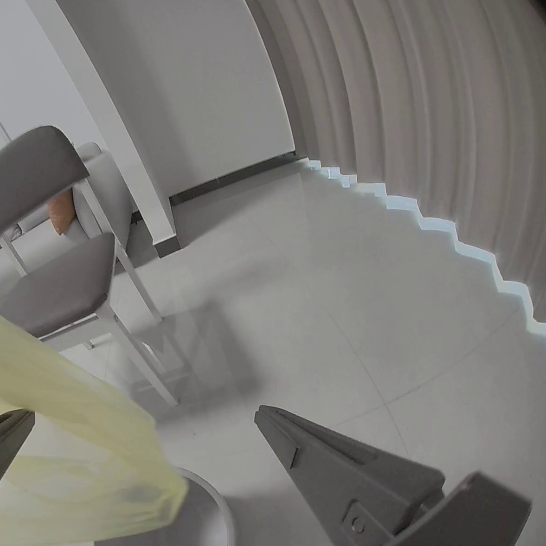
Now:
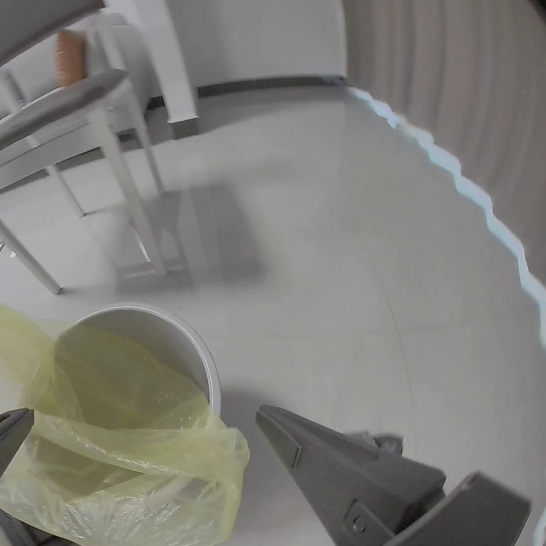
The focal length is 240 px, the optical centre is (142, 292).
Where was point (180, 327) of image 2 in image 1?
[198, 480]
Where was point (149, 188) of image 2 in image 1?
[145, 316]
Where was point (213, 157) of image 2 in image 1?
[197, 272]
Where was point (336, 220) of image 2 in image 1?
[314, 316]
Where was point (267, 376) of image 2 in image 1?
[279, 478]
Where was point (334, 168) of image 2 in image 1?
[303, 258]
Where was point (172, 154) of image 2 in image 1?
[159, 271]
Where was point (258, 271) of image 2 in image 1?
[254, 385]
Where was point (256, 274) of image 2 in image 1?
[253, 388]
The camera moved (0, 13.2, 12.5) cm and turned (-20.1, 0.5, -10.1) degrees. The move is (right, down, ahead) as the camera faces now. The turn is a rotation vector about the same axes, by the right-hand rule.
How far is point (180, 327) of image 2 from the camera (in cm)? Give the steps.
Match in image 1: (198, 480)
Lens distortion: too large to triangulate
Depth ≈ 25.2 cm
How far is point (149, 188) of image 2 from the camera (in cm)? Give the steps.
Match in image 1: (145, 316)
Lens distortion: too large to triangulate
Depth ≈ 88.0 cm
